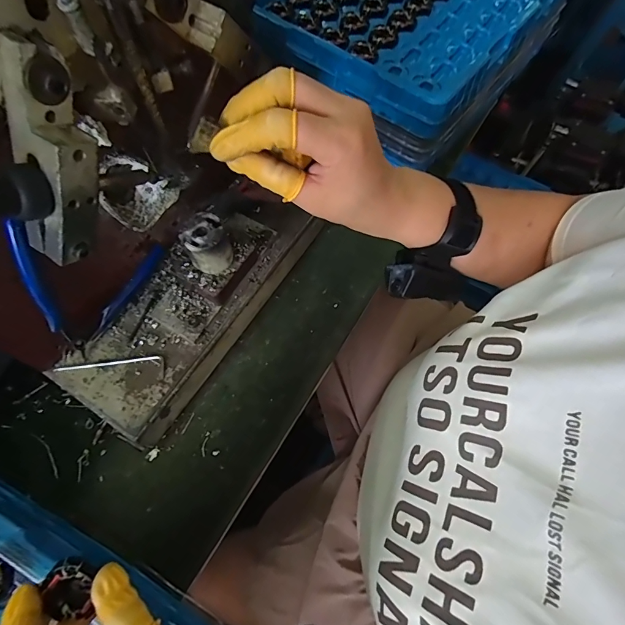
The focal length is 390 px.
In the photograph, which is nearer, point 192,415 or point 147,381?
point 147,381

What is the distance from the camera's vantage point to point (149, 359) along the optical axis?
1.079ft

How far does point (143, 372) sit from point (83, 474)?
0.349ft

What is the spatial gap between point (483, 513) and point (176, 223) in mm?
334

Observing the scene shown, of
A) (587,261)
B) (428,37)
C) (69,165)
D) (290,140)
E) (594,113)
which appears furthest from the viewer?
(594,113)

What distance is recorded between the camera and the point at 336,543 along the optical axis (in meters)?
0.47

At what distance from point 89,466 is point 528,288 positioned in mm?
385

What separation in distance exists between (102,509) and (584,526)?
34.1cm

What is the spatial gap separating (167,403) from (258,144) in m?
0.22

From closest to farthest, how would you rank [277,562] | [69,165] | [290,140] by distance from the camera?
[69,165] → [290,140] → [277,562]

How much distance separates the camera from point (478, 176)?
0.82 metres

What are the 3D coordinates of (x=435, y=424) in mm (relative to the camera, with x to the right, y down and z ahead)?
(87, 79, 276)

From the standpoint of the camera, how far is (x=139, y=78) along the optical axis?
0.19 metres

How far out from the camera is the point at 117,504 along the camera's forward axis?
330 mm

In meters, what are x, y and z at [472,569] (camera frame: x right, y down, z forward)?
(0.090, 0.144, 0.220)

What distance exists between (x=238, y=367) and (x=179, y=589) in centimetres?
18.2

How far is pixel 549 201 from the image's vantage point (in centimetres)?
34.6

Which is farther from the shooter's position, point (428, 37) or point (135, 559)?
point (428, 37)

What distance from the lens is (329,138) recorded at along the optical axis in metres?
0.22

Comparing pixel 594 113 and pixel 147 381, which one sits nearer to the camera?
pixel 147 381

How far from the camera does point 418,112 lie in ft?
1.28

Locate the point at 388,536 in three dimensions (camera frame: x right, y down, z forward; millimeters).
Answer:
(52, 154, 269)

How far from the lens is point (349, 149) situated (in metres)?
0.22
